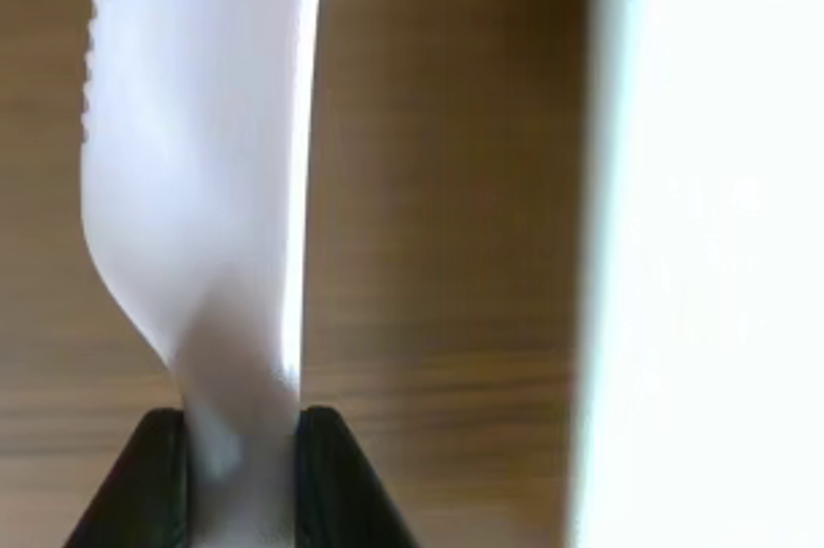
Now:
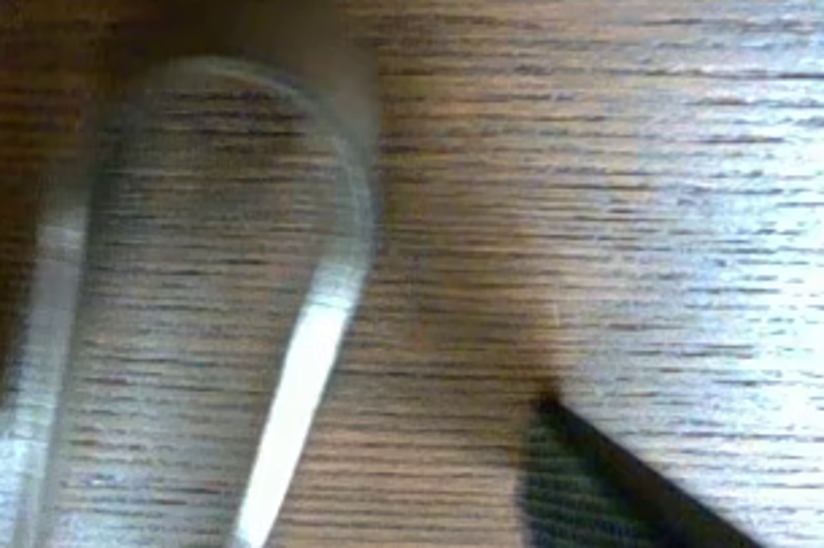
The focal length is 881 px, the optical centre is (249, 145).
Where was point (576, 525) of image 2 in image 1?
on the gripper
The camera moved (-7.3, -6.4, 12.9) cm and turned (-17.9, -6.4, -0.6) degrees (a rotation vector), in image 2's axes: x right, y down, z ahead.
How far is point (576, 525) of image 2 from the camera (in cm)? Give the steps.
Match in image 1: it moves with the camera, so can't triangulate
Estimated depth ~ 8.1 cm
